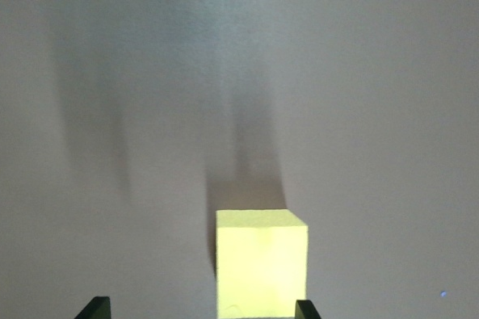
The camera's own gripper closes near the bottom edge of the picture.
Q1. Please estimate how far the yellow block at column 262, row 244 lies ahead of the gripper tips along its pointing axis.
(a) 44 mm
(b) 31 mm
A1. (a)

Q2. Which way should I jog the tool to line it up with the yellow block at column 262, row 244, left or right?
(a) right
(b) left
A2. (a)

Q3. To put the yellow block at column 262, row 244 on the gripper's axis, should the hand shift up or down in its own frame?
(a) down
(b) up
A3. (b)

